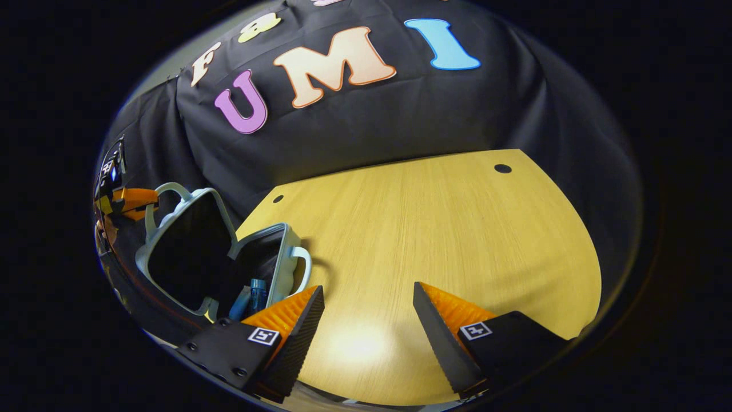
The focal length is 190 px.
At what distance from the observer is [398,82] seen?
42.9cm

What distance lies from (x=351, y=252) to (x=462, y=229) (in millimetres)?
247

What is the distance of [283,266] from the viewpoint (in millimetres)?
343

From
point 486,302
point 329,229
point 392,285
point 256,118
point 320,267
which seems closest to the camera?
point 486,302

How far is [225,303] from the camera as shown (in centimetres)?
29.3

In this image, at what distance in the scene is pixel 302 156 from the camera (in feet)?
2.287

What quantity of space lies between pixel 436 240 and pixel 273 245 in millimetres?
409

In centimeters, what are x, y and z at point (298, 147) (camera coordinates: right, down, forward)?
(-26.8, -29.7, 66.4)

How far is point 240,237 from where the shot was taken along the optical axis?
645mm

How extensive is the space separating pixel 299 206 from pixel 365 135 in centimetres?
37.3

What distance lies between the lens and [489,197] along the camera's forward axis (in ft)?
1.245

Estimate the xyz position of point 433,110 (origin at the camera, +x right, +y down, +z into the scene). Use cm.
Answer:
(21.9, -37.5, 48.0)

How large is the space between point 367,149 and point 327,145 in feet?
0.497

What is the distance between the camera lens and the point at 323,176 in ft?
2.580

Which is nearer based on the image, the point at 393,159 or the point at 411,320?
the point at 411,320

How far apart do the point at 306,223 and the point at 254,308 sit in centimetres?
32.8

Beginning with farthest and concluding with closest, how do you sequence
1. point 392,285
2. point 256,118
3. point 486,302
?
point 256,118, point 392,285, point 486,302

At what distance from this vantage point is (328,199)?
0.621 metres

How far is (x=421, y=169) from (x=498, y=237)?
36.8 cm

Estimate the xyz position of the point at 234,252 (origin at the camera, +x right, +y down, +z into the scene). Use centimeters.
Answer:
(-37.9, 12.7, 42.1)

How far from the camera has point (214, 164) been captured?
765 millimetres

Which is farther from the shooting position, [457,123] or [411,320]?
[457,123]

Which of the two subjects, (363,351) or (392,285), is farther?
(392,285)
